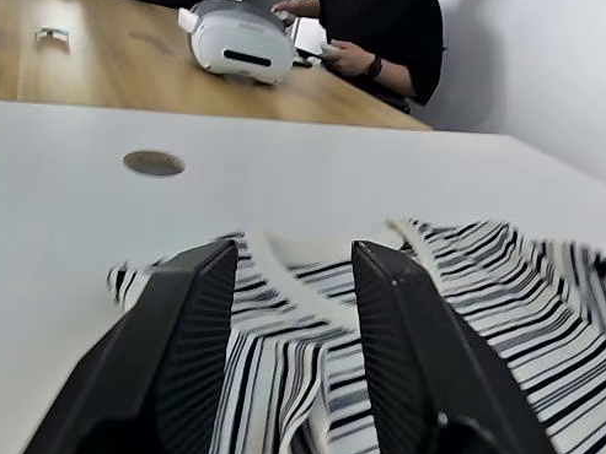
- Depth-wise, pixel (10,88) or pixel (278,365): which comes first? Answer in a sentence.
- From the camera's viewpoint, the closer of pixel (10,88) and pixel (278,365) is pixel (278,365).
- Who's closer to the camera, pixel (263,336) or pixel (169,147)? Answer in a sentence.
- The nearer to the camera, of pixel (263,336) and pixel (169,147), is pixel (263,336).
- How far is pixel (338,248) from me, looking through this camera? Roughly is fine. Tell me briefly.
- The photo places pixel (338,248) at a depth of 29 centimeters.
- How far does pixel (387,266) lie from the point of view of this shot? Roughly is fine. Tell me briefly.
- Along the camera's viewing axis, pixel (387,266) is 8 centimeters out.
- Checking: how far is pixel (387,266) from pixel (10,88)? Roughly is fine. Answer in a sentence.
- Pixel (10,88) lies at a distance from pixel (387,266) of about 45 centimeters.
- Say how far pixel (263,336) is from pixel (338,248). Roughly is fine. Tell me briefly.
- As the crow flies, pixel (263,336) to pixel (338,248) is 11 centimeters.
